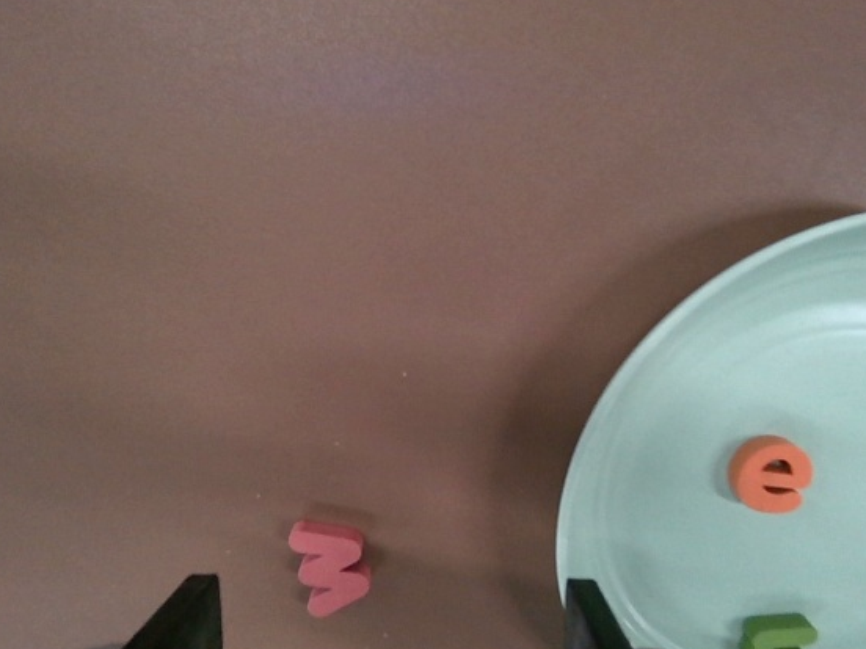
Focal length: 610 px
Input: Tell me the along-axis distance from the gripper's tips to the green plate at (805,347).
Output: Around 3.8 centimetres.
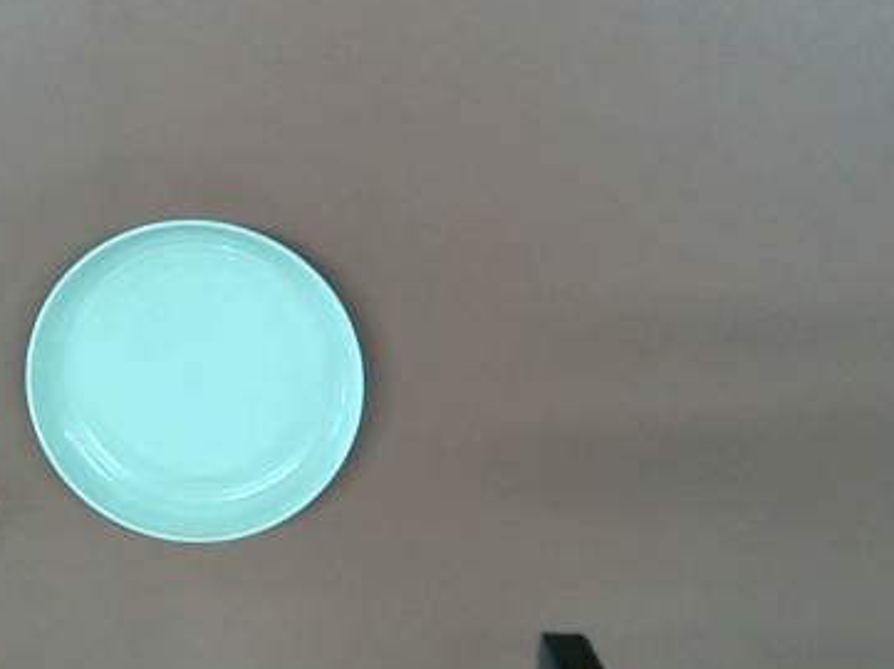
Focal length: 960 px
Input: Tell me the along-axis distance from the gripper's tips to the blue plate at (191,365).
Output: Around 42.1 centimetres.
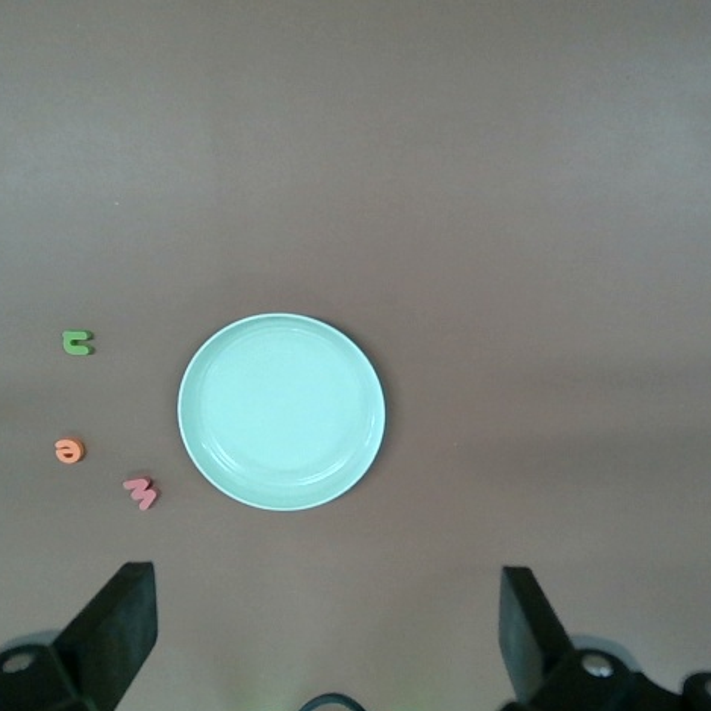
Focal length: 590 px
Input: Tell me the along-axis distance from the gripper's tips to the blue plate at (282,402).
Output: Around 42.1 centimetres.
